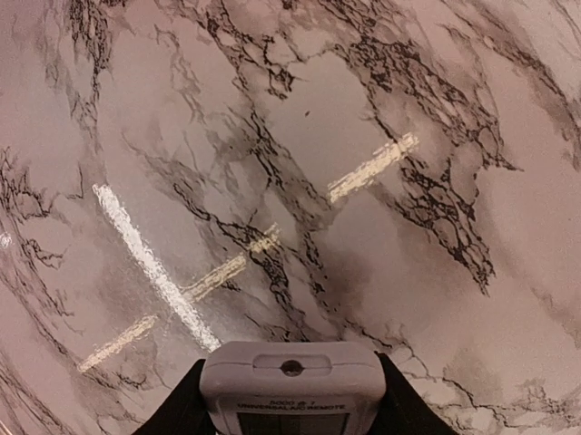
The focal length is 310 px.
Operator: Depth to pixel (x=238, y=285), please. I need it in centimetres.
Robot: 12.6 centimetres
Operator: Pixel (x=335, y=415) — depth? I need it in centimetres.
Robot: 6.5 centimetres
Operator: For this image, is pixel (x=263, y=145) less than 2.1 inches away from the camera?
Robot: no
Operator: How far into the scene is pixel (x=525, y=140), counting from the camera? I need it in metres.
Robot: 0.110 metres
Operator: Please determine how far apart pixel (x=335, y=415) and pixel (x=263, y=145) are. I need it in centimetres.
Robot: 9.6 centimetres
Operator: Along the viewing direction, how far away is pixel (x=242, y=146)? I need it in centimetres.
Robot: 12.0 centimetres
